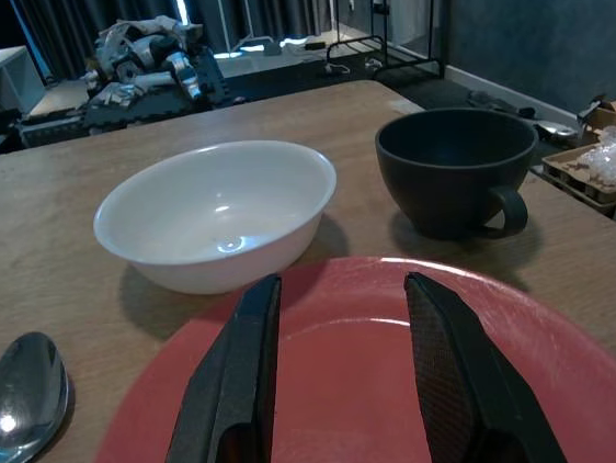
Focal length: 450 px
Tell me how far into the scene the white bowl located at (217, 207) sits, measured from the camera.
roughly 34.2 centimeters

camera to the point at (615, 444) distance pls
roughly 16.7 centimeters

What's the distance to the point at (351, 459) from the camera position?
roughly 18.1 centimeters

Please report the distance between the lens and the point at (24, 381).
roughly 21.8 centimeters

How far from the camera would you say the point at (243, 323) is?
roughly 8.2 centimeters

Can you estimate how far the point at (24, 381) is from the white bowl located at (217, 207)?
roughly 17.1 centimeters

